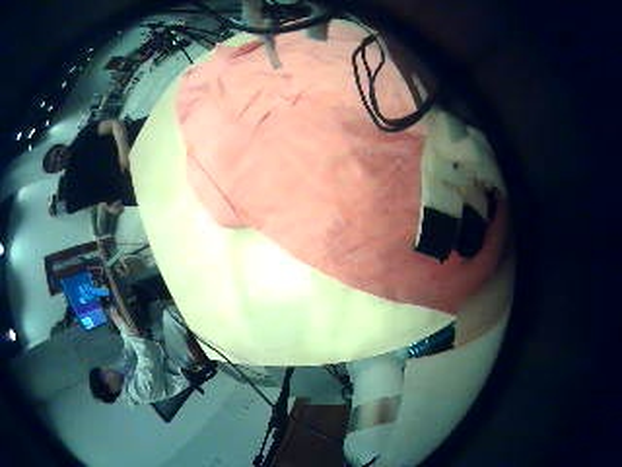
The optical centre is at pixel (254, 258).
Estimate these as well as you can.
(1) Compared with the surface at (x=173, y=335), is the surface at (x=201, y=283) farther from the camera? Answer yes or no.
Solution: No.
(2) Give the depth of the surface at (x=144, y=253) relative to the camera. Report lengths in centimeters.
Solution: 197.4 cm.
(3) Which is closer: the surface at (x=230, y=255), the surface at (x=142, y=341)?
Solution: The surface at (x=230, y=255).
